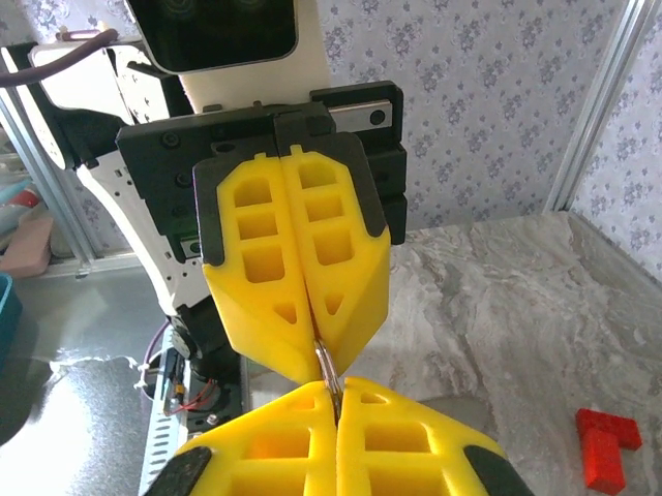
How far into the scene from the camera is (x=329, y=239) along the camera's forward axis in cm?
11.1

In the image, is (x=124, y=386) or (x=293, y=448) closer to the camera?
(x=293, y=448)

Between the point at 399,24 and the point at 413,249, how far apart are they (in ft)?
1.303

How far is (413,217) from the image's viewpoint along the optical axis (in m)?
0.902

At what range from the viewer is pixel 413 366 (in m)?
0.590

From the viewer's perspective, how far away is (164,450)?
502 millimetres

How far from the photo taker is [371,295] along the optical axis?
0.107 metres

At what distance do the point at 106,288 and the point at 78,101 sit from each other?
1.500 feet

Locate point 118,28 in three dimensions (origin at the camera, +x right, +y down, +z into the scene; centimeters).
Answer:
(-31.0, -31.9, 57.9)

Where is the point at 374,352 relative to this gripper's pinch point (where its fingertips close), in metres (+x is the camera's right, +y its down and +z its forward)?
(0.063, 0.122, 0.516)

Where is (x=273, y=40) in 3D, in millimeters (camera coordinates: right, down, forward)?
(-18, -64, 123)

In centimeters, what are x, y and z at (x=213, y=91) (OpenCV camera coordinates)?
(-4.3, -5.7, 14.6)

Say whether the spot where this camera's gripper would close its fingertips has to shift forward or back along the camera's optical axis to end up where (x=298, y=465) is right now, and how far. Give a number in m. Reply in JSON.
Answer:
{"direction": "back", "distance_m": 0.034}

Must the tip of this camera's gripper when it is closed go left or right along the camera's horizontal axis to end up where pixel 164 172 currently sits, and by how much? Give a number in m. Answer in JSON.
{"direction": "left", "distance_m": 0.059}

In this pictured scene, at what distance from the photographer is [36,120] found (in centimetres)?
40.7

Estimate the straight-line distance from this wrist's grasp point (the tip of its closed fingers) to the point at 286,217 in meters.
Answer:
0.050

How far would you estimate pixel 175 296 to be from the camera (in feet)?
1.544

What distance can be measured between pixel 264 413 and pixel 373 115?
117 millimetres

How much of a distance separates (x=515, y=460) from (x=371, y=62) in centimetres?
61.9

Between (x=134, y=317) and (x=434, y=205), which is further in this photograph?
(x=434, y=205)

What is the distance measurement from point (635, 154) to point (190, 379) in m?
0.869

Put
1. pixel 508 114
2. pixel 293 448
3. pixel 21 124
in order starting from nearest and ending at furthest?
1. pixel 293 448
2. pixel 21 124
3. pixel 508 114

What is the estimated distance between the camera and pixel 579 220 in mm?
867

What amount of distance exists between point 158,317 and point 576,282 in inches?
28.75

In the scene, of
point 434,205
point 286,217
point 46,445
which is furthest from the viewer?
point 434,205

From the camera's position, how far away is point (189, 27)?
0.118 metres
